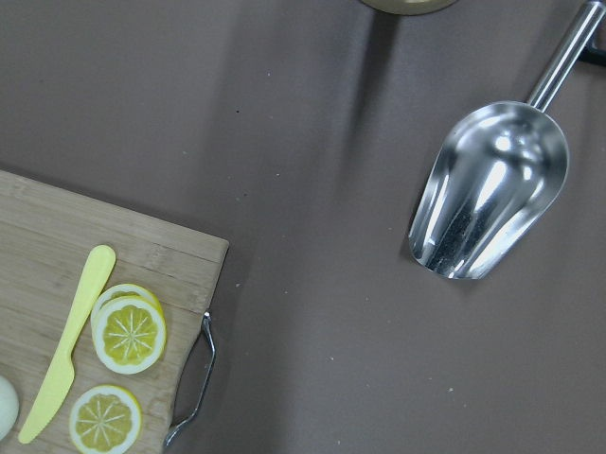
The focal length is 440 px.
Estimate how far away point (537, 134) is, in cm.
34.2
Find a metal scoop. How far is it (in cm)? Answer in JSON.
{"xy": [499, 169], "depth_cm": 35.1}
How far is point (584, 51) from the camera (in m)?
0.378
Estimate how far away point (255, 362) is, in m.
0.375
